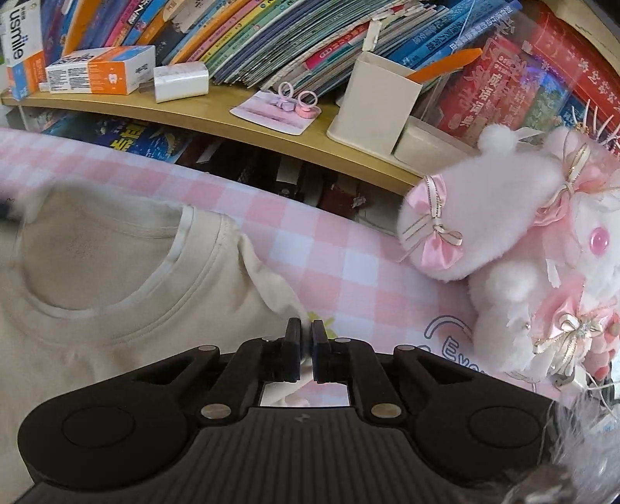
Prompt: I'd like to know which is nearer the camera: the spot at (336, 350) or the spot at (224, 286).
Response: the spot at (336, 350)

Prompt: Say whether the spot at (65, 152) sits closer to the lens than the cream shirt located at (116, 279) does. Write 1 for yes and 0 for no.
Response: 0

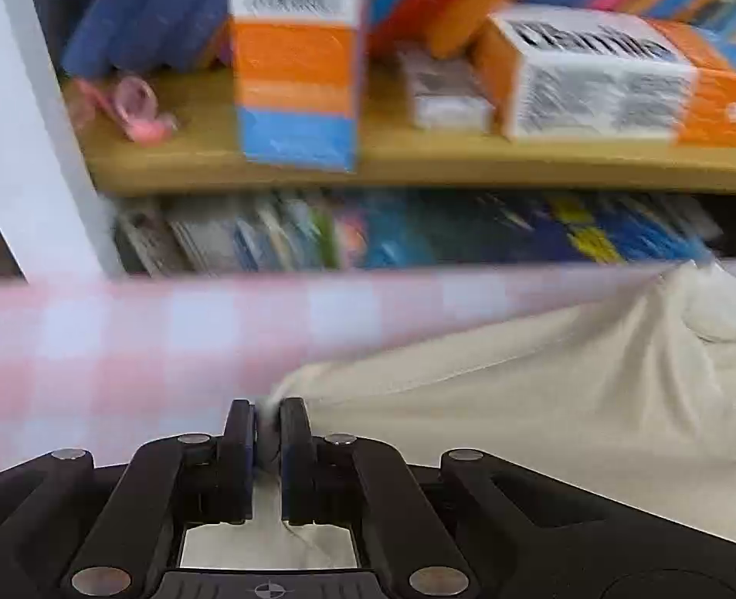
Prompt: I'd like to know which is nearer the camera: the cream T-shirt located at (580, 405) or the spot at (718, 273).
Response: the cream T-shirt located at (580, 405)

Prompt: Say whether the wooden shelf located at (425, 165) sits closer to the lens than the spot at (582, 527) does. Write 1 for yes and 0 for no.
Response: 0

